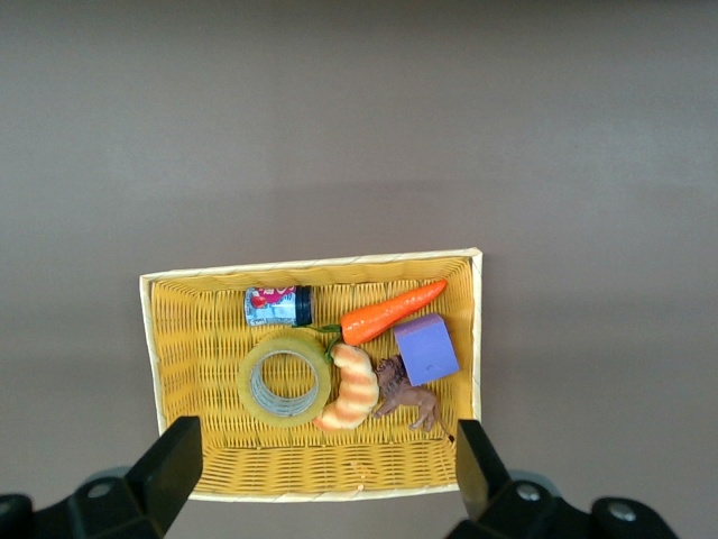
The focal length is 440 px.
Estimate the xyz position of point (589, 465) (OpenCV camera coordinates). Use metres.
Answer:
(0.307, 0.261, 0.579)

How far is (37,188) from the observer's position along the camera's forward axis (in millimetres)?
544

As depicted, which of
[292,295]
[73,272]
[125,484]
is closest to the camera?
[125,484]

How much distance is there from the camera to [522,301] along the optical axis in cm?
55.6

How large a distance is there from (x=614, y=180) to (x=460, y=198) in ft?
0.64

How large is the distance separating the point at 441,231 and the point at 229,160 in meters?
0.28

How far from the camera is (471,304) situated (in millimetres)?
499

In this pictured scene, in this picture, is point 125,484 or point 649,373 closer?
point 125,484

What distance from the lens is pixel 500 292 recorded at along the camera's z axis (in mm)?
555

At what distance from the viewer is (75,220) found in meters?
0.55

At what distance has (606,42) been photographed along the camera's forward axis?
520 mm

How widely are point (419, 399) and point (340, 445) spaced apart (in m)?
0.13

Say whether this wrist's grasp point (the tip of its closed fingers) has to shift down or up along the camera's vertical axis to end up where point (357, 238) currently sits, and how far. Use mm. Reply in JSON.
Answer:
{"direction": "up", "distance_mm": 101}

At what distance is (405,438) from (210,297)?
0.32 m

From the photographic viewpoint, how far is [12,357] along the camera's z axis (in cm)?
57.0

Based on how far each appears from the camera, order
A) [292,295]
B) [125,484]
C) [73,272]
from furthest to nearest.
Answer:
1. [73,272]
2. [292,295]
3. [125,484]

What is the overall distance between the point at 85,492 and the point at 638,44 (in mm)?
665

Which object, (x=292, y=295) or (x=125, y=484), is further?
(x=292, y=295)

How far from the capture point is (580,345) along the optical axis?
0.56 meters

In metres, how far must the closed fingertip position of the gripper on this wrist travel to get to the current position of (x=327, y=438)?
0.45

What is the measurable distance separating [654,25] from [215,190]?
57.0 cm

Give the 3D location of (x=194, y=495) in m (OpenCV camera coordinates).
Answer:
(-0.202, 0.271, 0.520)

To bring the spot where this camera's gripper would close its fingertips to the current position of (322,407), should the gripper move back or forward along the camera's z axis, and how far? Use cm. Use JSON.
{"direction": "forward", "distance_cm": 36.3}

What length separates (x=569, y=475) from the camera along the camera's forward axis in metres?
0.58

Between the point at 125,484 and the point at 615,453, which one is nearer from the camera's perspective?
the point at 125,484

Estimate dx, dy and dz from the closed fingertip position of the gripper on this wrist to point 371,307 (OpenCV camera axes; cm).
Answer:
(2.3, -1.5, 37.5)

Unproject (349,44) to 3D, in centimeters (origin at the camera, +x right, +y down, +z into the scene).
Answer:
(-1.5, -27.4, 52.2)
